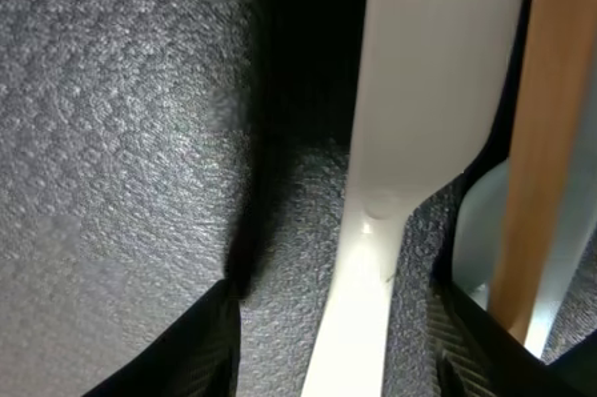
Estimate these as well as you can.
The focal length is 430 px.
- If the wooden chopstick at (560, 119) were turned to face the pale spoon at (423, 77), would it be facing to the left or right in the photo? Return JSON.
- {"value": "left"}
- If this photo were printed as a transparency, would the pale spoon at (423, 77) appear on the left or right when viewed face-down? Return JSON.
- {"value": "left"}
